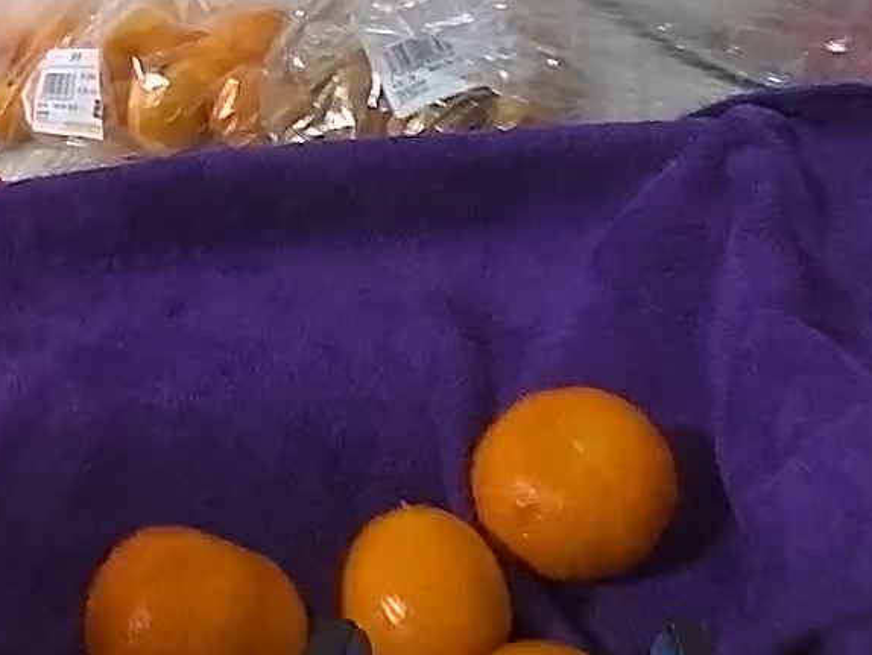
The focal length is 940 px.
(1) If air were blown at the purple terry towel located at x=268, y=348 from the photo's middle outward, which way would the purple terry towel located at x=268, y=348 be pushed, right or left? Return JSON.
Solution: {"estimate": "left"}
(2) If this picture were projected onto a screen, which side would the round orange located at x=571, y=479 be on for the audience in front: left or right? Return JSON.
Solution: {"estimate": "right"}
